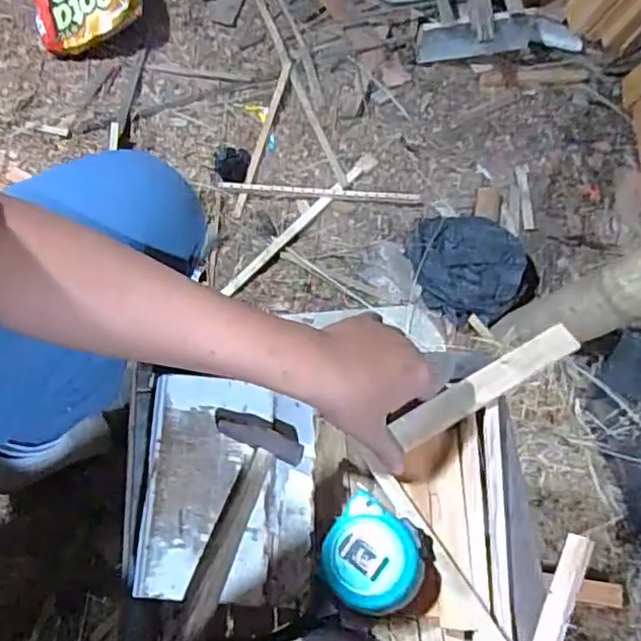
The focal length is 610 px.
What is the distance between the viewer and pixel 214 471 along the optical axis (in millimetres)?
478

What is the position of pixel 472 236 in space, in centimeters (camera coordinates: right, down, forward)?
(25.0, -14.0, 110.8)

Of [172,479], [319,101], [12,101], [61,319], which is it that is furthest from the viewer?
[319,101]

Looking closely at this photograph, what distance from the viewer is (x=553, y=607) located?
1.224 ft

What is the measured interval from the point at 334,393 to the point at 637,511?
638mm

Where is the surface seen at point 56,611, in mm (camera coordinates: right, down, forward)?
(-353, 388, 753)

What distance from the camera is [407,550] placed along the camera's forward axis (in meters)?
0.468

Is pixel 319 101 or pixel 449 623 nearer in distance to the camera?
pixel 449 623

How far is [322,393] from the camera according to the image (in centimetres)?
43.5

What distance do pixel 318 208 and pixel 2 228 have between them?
2.603 ft

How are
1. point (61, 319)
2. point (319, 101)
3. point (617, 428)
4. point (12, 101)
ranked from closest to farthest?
1. point (61, 319)
2. point (617, 428)
3. point (12, 101)
4. point (319, 101)

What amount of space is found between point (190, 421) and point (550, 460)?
631mm

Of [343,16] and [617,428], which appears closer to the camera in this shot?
[617,428]

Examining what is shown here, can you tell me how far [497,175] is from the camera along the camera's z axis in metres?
1.206

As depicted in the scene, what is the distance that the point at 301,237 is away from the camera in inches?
42.90

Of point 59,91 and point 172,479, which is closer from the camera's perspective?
point 172,479

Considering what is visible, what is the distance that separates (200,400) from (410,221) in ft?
2.318

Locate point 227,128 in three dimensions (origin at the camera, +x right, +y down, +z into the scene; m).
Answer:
(-0.180, -0.357, 1.150)

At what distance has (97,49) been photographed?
119.8 centimetres

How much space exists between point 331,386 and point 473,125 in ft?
3.197

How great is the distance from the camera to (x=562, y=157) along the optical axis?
4.144 feet

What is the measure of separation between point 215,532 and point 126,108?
2.998 feet

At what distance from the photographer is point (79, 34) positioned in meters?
1.099
